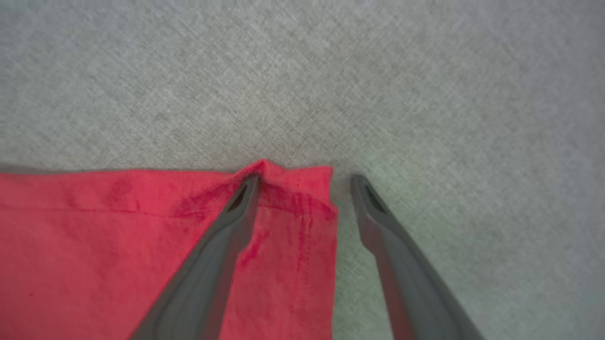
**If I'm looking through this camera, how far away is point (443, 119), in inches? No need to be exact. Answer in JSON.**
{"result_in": 4}

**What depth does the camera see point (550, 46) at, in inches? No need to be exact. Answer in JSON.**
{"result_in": 4}

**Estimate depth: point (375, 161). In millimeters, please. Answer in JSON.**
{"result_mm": 102}

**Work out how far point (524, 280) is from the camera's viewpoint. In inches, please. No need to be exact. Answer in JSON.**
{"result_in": 5}

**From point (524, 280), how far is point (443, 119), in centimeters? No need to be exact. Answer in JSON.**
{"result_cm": 11}

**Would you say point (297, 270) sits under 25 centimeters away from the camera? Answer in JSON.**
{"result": true}

